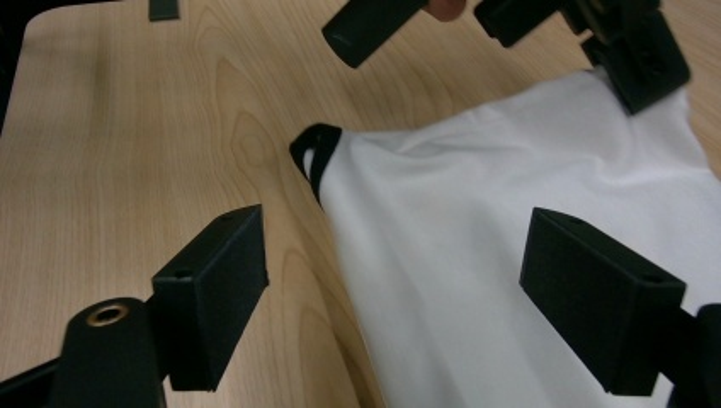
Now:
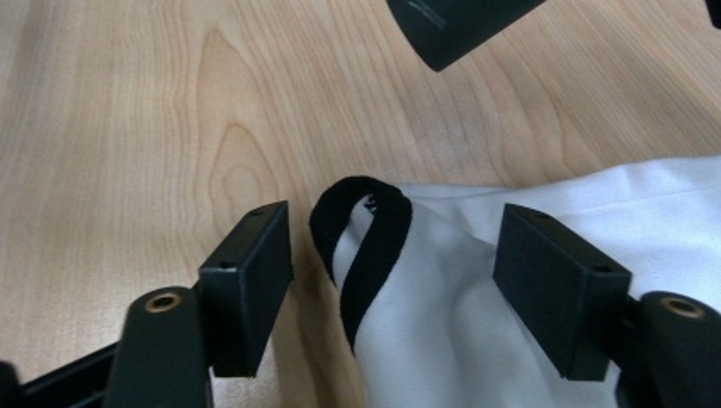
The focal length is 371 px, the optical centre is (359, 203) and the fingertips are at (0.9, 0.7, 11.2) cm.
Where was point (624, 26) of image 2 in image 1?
[497, 43]
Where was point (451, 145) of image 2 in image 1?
[382, 116]
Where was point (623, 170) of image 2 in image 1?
[470, 113]
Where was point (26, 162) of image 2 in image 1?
[114, 140]
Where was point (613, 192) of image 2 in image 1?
[465, 124]
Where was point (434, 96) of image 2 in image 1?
[370, 90]
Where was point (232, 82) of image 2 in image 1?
[238, 89]
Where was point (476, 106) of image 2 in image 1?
[398, 94]
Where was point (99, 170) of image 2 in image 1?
[161, 142]
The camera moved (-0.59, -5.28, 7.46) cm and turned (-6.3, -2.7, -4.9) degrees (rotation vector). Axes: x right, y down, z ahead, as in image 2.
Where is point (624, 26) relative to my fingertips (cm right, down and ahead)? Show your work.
Match in image 1: (497, 43)
Lens distortion: small
Corrected for the turn = (497, 43) rotated by (6.3, 2.7, 4.9) degrees = (542, 3)
Disparity in x = 542 - 624 = -82 px
Pixels from centre = 542 - 359 = 183 px
Depth = (focal length × move right - pixels from centre × move ahead) / disparity = (371 × (-0.59) - 183 × 7.46) / (-82) = (-218.89 - 1365.18) / (-82) = -1584.07 / (-82) = 19.3 cm
Right of the camera ≈ 13.9 cm
Down from the camera ≈ -9.4 cm
From the fingertips = (right, down, depth) - fingertips = (13.9, -9.4, 19.3) - (0.9, 0.7, 11.2) = (13.0, -10.1, 8.1) cm
Would the fingertips close on that exact spot? no
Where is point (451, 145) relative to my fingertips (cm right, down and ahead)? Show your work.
Match in image 1: (382, 116)
Lens distortion: small
Corrected for the turn = (382, 116) rotated by (6.3, 2.7, 4.9) degrees = (410, 74)
Disparity in y = 74 - 145 = -71 px
Pixels from centre = 74 - 203 = -129 px
Depth = (focal length × move down - pixels from centre × move ahead) / disparity = (371 × (-5.28) - (-129) × 7.46) / (-71) = (-1958.88 - (-962.34)) / (-71) = -996.54 / (-71) = 14.0 cm
Right of the camera = (x - centre x) × depth / focal length = (451 - 359) × 14.0 / 371 = 3.5 cm
Down from the camera = (y - centre y) × depth / focal length = (145 - 203) × 14.0 / 371 = -2.2 cm
From the fingertips = (right, down, depth) - fingertips = (3.5, -2.2, 14.0) - (0.9, 0.7, 11.2) = (2.6, -2.9, 2.8) cm
Would the fingertips close on that exact spot? no
